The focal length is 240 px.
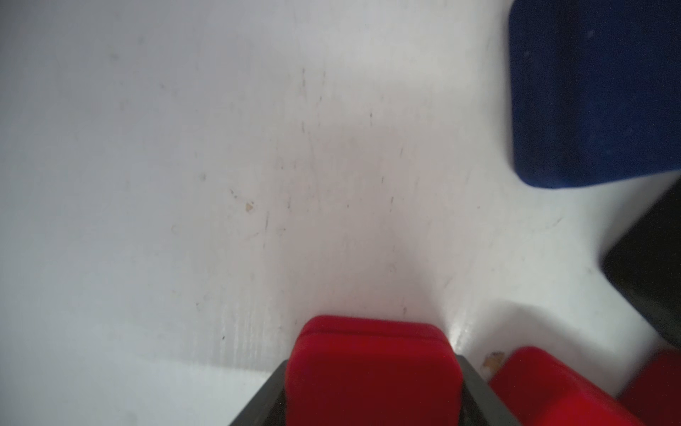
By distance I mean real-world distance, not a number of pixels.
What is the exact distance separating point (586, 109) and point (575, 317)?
75 millimetres

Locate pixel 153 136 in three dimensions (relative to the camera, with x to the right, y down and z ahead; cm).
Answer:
(-7.5, -3.1, 8.6)

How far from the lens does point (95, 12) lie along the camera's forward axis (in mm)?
79

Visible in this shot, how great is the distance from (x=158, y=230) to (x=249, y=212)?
37mm

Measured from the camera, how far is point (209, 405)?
0.105m

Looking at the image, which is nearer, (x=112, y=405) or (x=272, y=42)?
(x=272, y=42)

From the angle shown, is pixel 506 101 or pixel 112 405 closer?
pixel 506 101

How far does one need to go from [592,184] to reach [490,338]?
0.063 m

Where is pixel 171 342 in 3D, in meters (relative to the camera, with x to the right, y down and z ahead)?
(-0.079, 0.044, 0.099)

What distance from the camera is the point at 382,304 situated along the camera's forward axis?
9.6 centimetres

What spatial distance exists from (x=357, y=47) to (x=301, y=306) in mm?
92

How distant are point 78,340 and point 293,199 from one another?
107 millimetres

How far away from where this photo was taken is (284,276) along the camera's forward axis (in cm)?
9.4

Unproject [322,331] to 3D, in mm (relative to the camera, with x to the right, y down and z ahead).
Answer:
(-13, 34, 84)

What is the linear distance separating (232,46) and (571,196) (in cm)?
12.9

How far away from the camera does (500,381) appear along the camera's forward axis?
9.7 centimetres

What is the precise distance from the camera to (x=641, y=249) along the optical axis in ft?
0.273

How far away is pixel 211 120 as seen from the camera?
3.34 inches

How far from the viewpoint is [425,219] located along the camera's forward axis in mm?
90

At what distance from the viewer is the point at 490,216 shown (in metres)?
0.089
